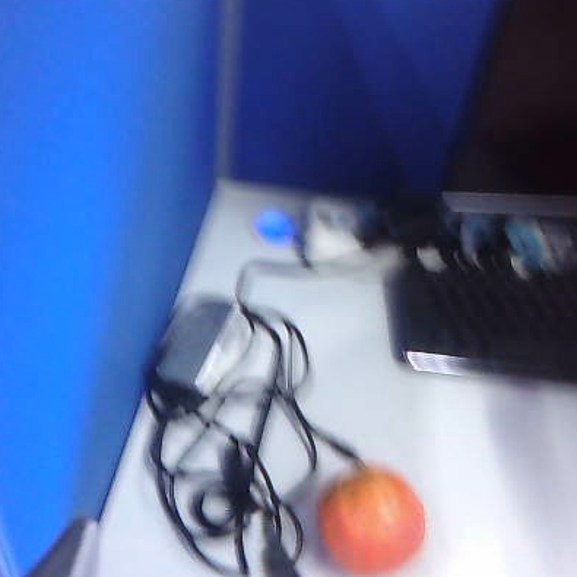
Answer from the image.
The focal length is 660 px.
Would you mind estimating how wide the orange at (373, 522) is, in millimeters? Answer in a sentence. The physical width of the orange at (373, 522) comes out to 77 mm.
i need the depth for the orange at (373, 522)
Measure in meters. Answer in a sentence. The orange at (373, 522) sits 0.439 m from the camera.
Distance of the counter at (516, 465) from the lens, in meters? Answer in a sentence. Seen from the camera, the counter at (516, 465) lies at a depth of 0.558 m.
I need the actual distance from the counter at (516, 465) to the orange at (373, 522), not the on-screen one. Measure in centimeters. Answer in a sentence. From the counter at (516, 465) to the orange at (373, 522) it is 18.7 cm.
